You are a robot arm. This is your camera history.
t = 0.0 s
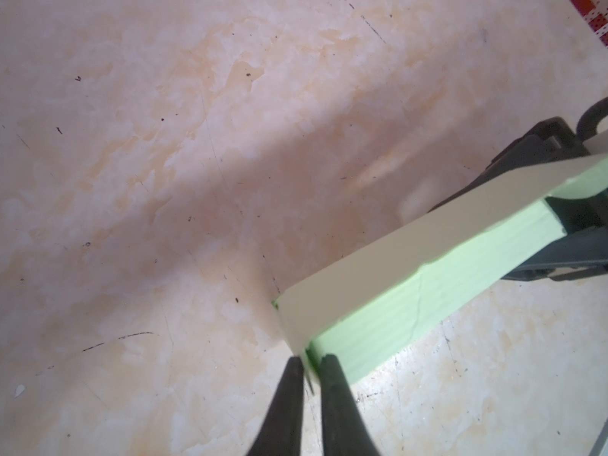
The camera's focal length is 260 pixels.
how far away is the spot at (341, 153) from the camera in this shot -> ~10.4 inches
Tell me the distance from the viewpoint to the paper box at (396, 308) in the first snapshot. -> ~4.2 inches
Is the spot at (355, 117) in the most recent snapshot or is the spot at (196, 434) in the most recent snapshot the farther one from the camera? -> The spot at (355, 117) in the most recent snapshot
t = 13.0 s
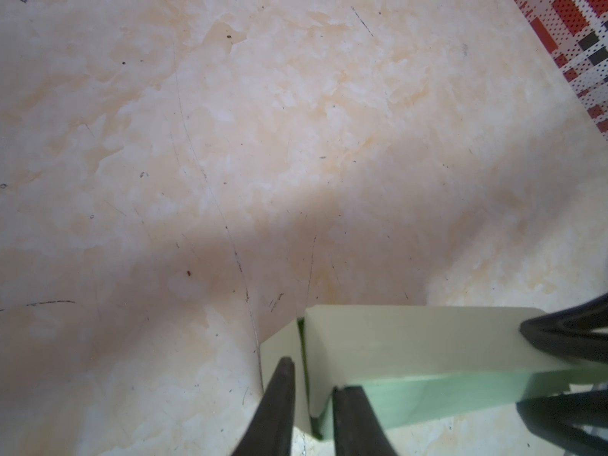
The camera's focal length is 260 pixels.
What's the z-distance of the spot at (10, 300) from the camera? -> ~6.3 inches
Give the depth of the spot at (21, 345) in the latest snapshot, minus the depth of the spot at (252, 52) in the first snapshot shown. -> -4.3 inches
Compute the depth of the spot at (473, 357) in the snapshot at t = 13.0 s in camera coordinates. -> ~4.0 inches
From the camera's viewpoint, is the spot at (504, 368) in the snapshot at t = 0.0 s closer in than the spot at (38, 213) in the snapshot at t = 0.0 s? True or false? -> False
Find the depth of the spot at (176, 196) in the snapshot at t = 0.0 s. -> ~9.0 inches
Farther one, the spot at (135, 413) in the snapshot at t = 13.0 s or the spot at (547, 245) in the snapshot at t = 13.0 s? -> The spot at (547, 245) in the snapshot at t = 13.0 s
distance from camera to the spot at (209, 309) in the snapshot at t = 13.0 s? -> ~7.5 inches
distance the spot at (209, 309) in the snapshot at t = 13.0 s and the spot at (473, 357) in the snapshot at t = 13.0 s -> ~6.4 inches
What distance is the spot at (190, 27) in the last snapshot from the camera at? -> ~9.2 inches
